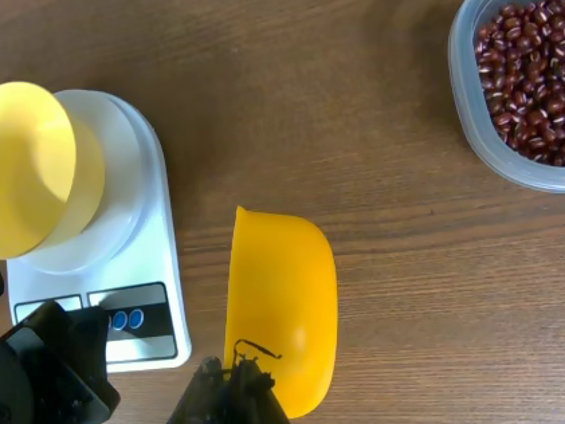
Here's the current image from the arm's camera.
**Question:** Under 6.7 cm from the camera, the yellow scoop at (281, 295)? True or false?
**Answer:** False.

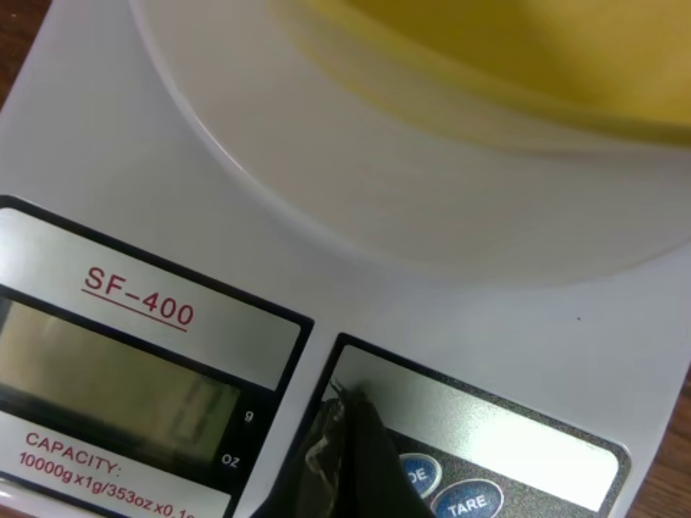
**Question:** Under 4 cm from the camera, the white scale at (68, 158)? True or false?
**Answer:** False.

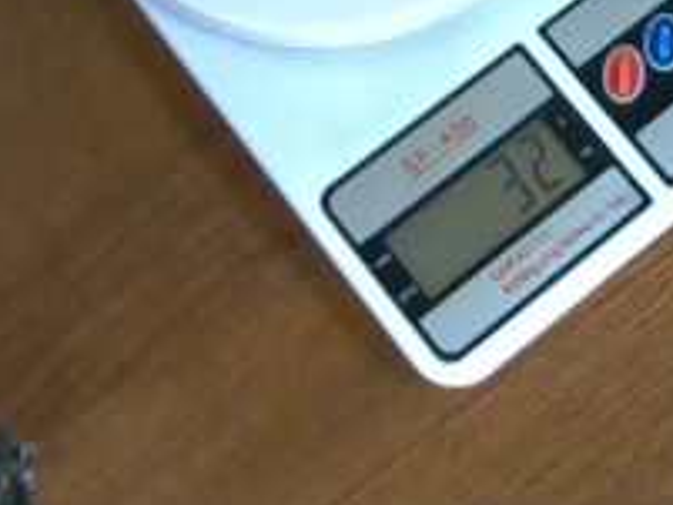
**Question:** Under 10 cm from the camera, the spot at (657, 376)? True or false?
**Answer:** False.

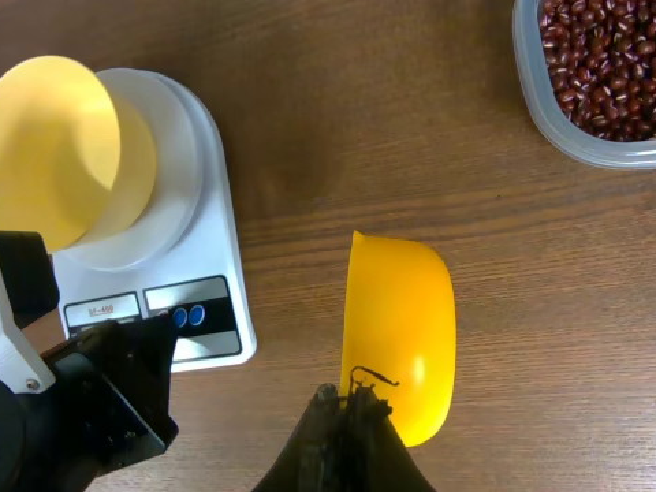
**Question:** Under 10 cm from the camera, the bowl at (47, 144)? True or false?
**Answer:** False.

